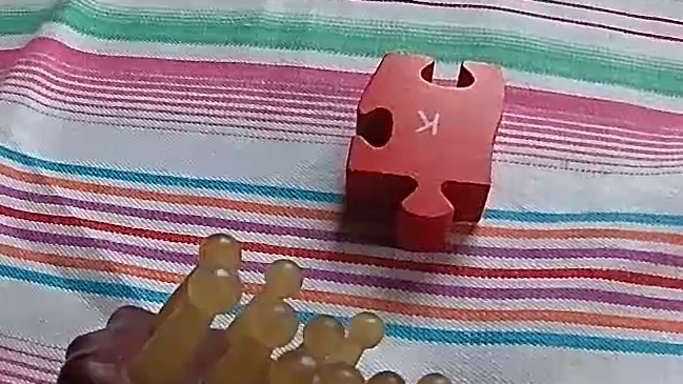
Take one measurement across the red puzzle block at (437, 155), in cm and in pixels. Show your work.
Physical size ~ 3.1 cm
Opposite edges: (352, 141), (492, 164)
Size in pixels = sqrt((492 - 352)**2 + (164 - 141)**2) = 142 px
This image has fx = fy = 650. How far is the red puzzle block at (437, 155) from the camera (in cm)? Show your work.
Depth = focal length * physical size / size in pixels = 650 * 3.1 / 142 = 14.2 cm
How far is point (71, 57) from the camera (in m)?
0.17
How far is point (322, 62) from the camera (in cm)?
16.8
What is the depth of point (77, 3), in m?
0.18
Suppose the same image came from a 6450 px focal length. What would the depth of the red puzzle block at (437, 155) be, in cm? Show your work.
Depth = focal length * physical size / size in pixels = 6450 * 3.1 / 142 = 140.8 cm
